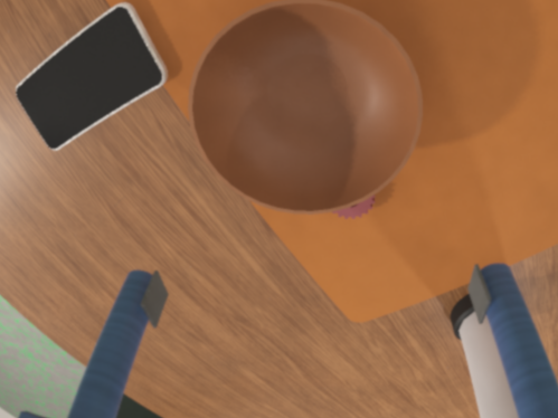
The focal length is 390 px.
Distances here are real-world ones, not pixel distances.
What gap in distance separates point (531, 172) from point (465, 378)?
1.237 ft

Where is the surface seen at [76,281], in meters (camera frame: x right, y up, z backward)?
(-0.260, -0.093, -0.456)

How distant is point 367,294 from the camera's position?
0.408m

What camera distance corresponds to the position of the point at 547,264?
36.7 cm

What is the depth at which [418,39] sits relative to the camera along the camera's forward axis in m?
0.247

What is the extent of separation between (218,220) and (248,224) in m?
0.029

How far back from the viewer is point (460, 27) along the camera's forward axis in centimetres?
23.6

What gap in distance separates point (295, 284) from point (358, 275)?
6.7 cm

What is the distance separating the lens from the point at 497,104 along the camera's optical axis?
0.267 m

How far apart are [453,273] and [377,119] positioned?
0.204m

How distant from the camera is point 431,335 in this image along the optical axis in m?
0.454

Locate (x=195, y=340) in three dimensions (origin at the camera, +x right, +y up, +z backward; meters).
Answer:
(-0.115, -0.173, -0.498)

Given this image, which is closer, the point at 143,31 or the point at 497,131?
the point at 143,31

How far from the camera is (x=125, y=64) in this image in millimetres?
273

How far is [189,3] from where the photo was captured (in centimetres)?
25.0
